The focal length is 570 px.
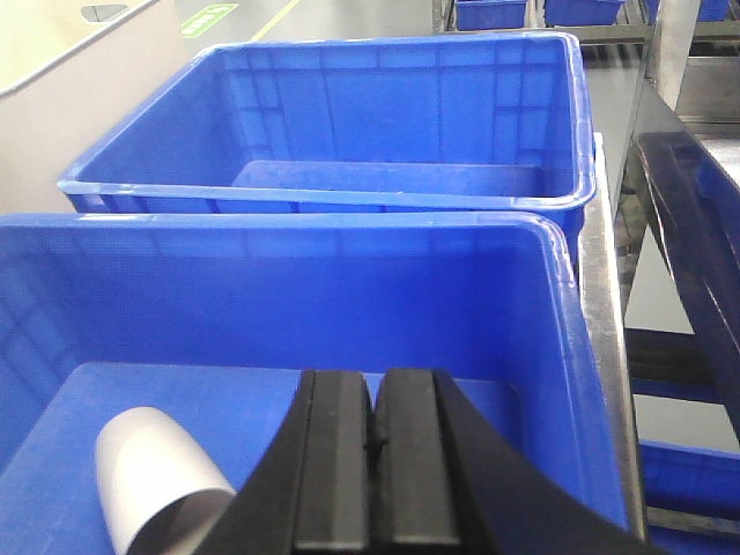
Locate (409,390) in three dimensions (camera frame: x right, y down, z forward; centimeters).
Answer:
(0.8, 2.7, 11.5)

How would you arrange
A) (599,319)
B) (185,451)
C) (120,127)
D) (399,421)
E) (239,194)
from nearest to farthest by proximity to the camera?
1. (399,421)
2. (185,451)
3. (239,194)
4. (599,319)
5. (120,127)

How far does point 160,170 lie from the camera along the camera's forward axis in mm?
591

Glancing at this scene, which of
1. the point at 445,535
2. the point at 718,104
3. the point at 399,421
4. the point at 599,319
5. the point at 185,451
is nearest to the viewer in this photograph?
the point at 445,535

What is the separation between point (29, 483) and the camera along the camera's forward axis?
43.8 cm

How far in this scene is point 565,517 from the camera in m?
0.070

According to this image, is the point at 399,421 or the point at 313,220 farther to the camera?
the point at 313,220

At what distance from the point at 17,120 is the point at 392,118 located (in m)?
0.391

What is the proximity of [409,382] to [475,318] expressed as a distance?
1.015 feet

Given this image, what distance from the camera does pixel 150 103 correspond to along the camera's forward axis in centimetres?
57.9

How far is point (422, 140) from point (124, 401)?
1.449 ft

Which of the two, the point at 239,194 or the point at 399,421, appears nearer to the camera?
the point at 399,421

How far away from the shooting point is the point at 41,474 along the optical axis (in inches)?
17.43

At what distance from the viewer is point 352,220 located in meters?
0.386

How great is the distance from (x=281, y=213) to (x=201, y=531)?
221mm

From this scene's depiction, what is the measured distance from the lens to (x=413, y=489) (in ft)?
0.284

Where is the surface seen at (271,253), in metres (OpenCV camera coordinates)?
(-0.070, -0.003, 0.408)

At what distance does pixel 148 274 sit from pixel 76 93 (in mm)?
222

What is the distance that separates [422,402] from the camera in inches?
4.37

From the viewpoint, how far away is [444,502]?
84mm

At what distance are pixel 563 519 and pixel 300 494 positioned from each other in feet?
0.115

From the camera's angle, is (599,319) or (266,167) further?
(266,167)

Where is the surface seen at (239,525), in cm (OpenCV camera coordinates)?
(-1.6, 3.4, 7.3)
